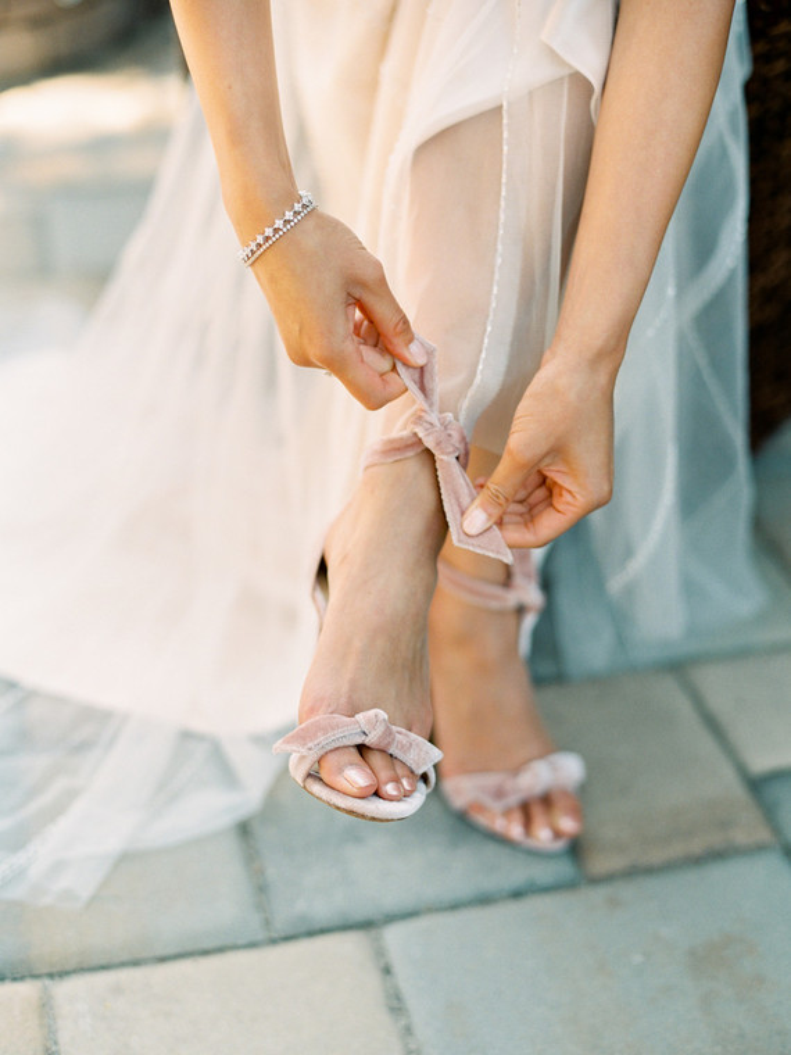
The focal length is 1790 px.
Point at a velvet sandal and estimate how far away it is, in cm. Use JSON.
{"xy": [373, 718], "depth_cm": 91.3}
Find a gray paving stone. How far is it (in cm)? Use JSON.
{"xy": [383, 864], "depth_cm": 110.7}
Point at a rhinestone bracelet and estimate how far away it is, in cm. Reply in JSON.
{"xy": [278, 229], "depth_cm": 93.6}
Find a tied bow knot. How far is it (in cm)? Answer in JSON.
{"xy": [444, 454], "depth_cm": 95.4}
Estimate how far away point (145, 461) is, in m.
1.30
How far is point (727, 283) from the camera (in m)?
1.19
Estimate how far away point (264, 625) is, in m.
1.23
